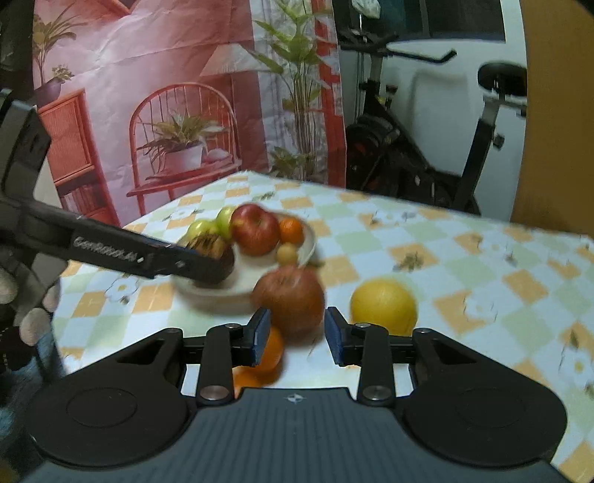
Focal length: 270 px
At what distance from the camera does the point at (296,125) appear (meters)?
1.080 m

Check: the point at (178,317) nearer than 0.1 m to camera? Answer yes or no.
no

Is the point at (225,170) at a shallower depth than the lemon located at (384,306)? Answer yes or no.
no

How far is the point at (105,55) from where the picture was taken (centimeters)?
60.5 cm

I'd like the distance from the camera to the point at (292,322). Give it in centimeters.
22.2 cm

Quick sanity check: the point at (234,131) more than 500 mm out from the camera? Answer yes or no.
yes

